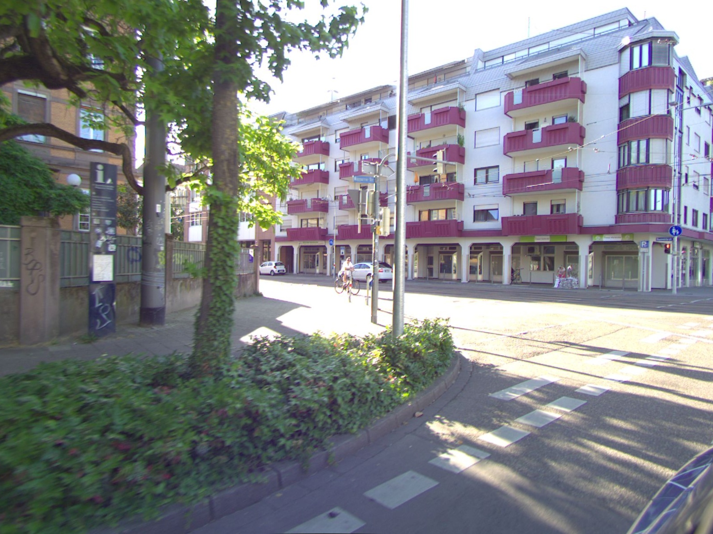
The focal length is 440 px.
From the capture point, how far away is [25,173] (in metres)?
17.9

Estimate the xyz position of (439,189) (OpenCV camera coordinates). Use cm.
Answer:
(629, -574, 3436)

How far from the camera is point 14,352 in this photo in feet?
19.9

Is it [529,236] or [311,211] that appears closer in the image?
[529,236]

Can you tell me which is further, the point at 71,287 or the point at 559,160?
the point at 559,160

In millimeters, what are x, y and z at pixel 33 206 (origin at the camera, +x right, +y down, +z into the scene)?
(-13748, -2486, 17907)

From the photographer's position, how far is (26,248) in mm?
6244

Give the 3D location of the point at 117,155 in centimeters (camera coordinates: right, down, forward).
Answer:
(-547, -246, 975)

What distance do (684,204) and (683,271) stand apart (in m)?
4.51

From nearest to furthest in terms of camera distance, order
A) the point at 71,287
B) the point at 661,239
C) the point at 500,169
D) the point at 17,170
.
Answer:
the point at 71,287, the point at 17,170, the point at 661,239, the point at 500,169

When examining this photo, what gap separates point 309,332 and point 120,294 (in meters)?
3.81

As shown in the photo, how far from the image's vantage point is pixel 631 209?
89.9 feet

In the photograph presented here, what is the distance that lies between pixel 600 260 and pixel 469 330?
87.8 ft

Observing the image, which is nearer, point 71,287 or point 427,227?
point 71,287

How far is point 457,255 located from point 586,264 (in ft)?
38.0

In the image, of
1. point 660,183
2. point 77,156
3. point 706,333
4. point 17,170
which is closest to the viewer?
point 706,333

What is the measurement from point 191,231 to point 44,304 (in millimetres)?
58338

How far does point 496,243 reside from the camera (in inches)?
1477

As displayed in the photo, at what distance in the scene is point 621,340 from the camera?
9087mm

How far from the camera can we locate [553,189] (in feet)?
100

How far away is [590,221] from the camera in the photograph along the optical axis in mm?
29489

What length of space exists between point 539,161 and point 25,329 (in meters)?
31.8

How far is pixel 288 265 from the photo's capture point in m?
54.6
